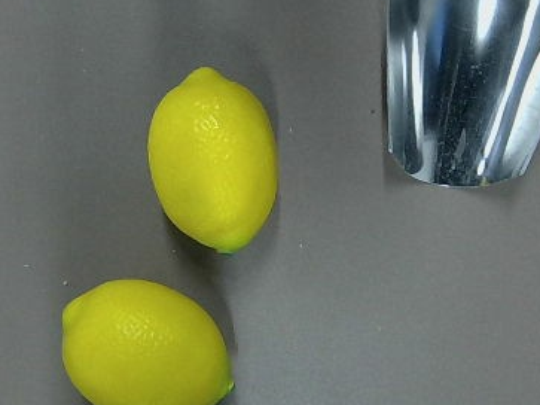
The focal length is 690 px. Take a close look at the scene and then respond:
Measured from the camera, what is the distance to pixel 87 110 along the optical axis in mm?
383

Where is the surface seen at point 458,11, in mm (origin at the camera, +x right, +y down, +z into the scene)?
(94, -96, 343)

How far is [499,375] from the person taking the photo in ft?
1.25

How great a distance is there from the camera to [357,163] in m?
0.38

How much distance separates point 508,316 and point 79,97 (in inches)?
10.41

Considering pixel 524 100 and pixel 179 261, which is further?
pixel 179 261

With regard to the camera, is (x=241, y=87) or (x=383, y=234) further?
(x=383, y=234)

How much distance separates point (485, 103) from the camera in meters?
0.35

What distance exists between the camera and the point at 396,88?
360mm

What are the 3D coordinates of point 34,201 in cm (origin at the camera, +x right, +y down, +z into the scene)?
(-13.4, 0.0, 38.6)

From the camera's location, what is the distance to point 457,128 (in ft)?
1.17

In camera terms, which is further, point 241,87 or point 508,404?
point 508,404

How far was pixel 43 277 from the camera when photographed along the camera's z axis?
0.39m

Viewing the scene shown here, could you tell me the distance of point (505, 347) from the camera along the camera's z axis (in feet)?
1.25

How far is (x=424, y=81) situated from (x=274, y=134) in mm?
85

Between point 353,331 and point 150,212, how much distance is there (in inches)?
5.10

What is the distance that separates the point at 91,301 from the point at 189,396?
0.07m

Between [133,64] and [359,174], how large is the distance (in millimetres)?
140

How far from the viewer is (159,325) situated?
0.33 meters

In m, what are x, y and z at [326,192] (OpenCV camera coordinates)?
(0.031, -0.005, 0.380)

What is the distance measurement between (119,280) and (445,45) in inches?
8.08
